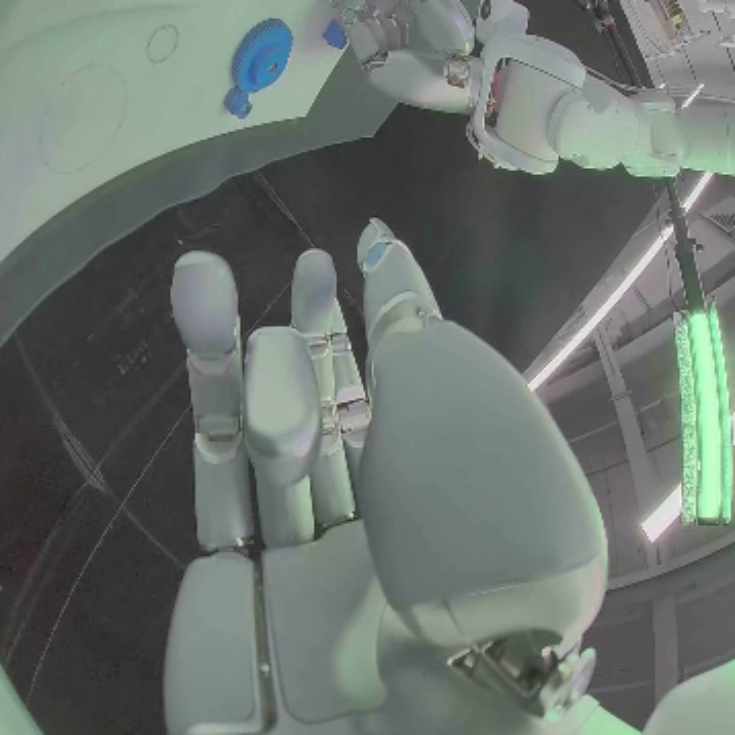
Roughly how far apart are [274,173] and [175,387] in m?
0.611

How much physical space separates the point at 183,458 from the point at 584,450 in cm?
308.2

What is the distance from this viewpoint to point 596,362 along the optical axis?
2214 millimetres

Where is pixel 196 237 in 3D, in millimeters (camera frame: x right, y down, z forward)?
(-498, -287, 682)

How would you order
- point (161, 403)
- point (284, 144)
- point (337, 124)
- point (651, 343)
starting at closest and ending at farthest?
point (284, 144) → point (337, 124) → point (161, 403) → point (651, 343)

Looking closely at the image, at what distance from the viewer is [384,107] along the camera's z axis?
0.571m

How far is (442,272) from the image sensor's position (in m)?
1.064

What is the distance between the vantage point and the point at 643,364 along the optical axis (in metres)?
1.895

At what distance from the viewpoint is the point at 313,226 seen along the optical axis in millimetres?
919

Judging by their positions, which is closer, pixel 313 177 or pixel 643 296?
pixel 313 177

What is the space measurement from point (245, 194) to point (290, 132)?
1.813 feet

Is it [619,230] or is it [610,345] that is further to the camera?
[610,345]

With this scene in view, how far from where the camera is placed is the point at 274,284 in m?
0.850

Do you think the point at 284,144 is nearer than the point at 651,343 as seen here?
Yes

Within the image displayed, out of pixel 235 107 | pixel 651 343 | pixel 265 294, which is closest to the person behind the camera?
pixel 235 107

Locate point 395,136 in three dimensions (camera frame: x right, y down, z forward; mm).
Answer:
(76, -611, 787)

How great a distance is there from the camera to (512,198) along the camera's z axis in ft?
2.996

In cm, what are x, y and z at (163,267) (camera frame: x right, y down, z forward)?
(-55.5, -20.2, 62.1)

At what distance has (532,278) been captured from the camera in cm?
107.5

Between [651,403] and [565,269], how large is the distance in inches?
74.27

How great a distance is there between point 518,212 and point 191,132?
3.696ft

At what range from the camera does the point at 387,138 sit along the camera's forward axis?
2.600ft

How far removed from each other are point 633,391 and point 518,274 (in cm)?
211.5
